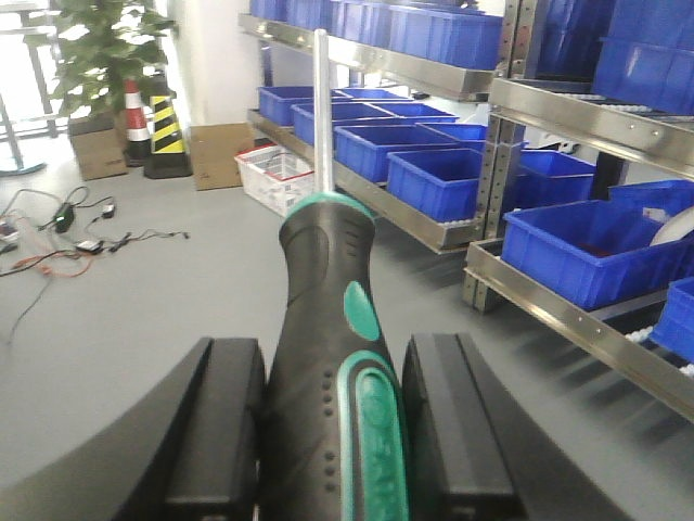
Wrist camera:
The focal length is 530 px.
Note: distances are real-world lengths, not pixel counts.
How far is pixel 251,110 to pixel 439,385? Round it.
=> 11 feet.
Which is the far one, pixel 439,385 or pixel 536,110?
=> Pixel 536,110.
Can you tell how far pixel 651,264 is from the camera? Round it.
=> 5 feet.
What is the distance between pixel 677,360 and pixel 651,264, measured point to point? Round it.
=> 1 foot.
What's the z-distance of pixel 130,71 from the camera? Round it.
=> 11 feet.
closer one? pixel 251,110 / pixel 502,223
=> Pixel 502,223.
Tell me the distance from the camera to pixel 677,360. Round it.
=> 4 feet.
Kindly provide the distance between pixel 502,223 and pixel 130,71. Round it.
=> 8 feet.
